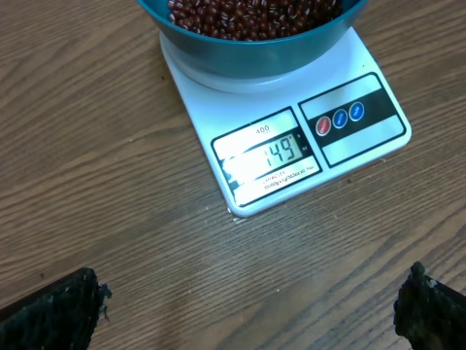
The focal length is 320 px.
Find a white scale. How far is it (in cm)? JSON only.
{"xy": [294, 126], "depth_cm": 23.9}
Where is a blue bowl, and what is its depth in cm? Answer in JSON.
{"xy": [231, 58], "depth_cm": 18.1}
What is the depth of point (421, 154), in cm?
25.0
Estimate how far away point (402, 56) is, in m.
0.275
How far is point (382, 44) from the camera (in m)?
0.279
